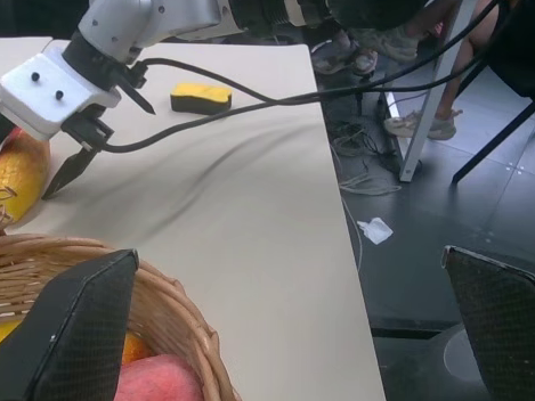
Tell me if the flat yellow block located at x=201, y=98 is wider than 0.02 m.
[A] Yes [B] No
A
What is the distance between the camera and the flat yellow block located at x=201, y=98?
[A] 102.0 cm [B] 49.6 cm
B
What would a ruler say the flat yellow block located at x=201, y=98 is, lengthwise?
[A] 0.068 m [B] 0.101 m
A
